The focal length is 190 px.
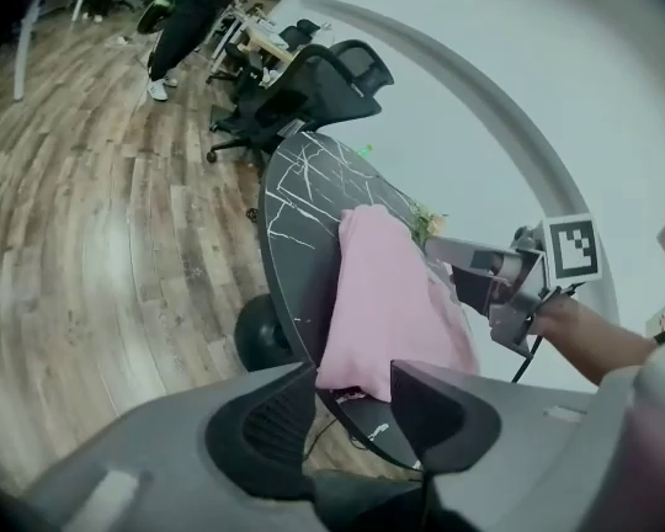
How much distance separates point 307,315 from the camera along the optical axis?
0.13 meters

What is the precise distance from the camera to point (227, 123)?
1113 millimetres

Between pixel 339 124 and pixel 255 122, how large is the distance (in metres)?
0.69

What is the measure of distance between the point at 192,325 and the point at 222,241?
0.43m

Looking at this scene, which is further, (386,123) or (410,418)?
(386,123)

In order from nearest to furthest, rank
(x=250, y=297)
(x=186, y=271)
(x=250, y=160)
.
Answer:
(x=186, y=271)
(x=250, y=297)
(x=250, y=160)

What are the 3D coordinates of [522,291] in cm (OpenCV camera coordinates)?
(17.8, 2.3, 12.4)

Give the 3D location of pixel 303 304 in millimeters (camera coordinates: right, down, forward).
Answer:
(-22, 29, 136)

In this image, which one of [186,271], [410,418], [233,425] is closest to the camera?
[233,425]

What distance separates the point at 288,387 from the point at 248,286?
2.873 ft

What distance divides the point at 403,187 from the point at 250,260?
974 millimetres

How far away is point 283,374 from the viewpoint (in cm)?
7.7

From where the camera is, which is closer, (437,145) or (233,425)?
(233,425)

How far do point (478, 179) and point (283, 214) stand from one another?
1.11 m

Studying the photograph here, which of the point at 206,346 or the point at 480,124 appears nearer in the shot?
the point at 206,346

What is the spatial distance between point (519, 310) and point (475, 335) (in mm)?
1046

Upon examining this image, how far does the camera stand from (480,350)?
856 mm

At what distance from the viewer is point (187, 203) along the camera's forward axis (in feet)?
2.65

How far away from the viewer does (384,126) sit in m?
1.05

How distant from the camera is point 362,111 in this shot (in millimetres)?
808

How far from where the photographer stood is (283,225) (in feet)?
0.53

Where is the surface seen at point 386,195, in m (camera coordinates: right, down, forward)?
(0.152, -0.206, 0.506)

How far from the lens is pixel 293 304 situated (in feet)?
0.43
